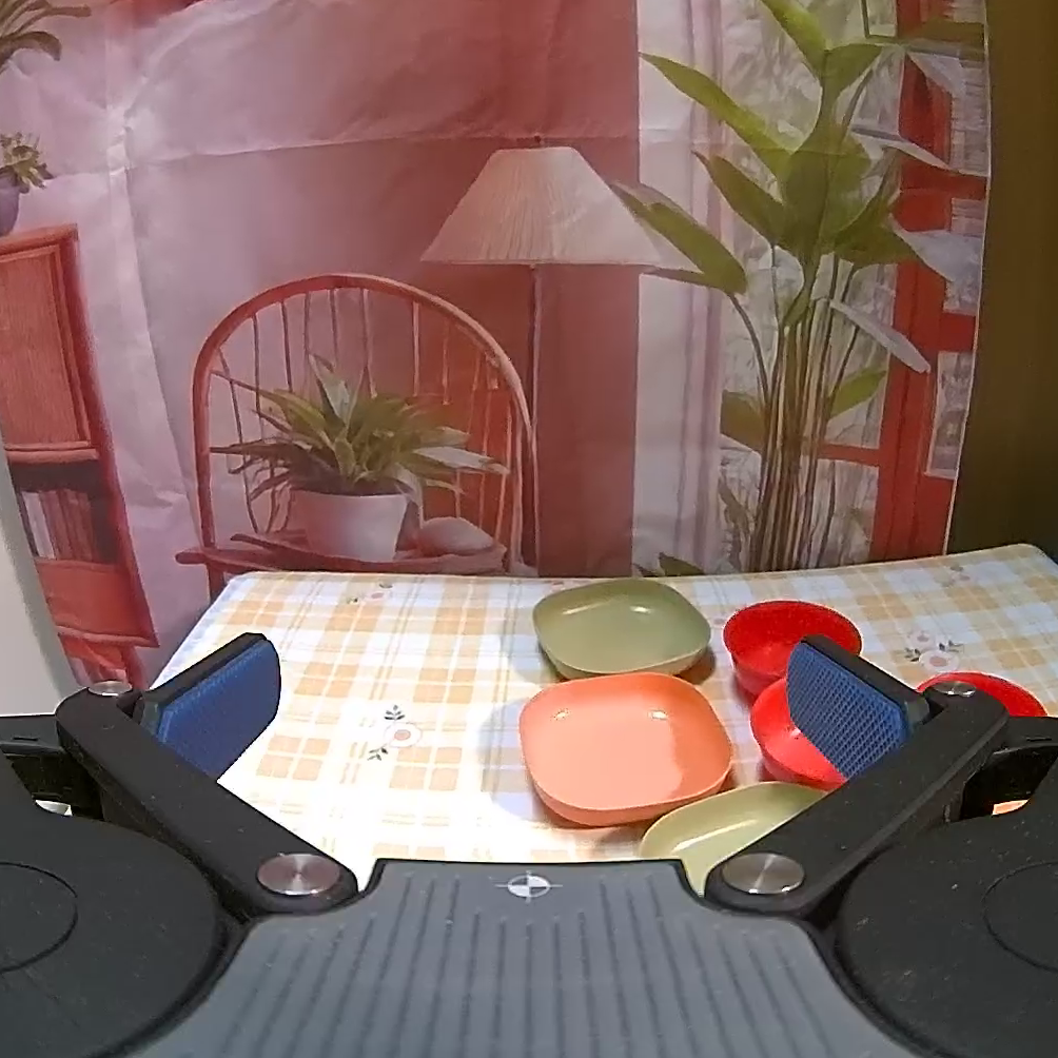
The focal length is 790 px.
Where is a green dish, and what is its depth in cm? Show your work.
Location: (607, 625)
Edge pixels: (537, 631), (708, 623)
Span in pixels = sqrt((708 - 537)^2 + (631 - 623)^2) = 171 px
Physical span ≈ 15.9 cm
Depth = focal length * physical span / span in pixels = 790 * 15.9 / 171 = 73.5 cm
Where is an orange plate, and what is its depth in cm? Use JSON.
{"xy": [612, 748], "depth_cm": 57.8}
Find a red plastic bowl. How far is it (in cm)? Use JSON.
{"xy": [759, 634], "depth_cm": 66.3}
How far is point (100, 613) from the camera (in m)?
1.028
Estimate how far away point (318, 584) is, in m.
0.835
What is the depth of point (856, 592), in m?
0.777
